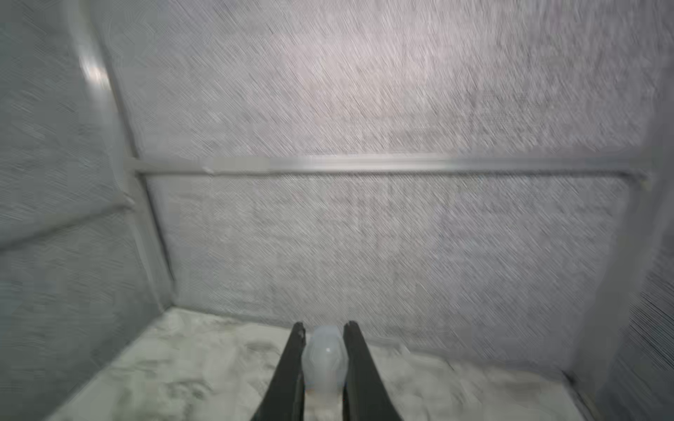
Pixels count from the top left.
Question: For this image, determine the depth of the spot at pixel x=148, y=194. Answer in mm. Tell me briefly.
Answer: About 762mm.

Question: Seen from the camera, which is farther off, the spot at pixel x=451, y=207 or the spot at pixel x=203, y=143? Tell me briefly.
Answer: The spot at pixel x=203, y=143 is farther.

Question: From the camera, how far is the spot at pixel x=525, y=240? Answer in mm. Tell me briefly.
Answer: Looks like 513mm.

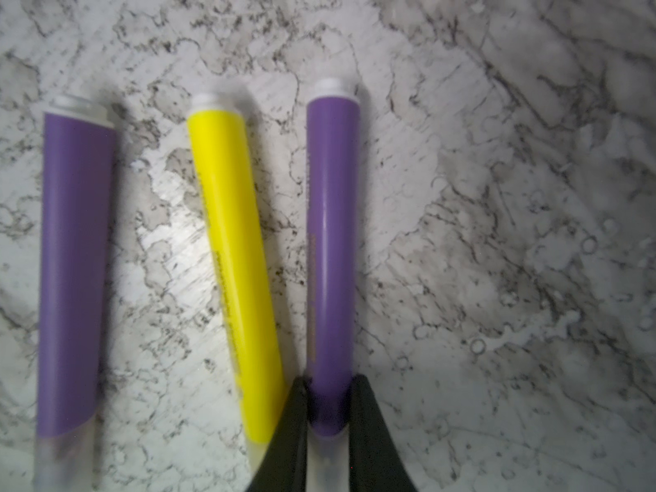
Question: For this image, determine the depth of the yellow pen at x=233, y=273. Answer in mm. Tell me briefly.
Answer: About 80mm.

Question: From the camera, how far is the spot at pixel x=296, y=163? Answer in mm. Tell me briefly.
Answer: Looks like 87mm.

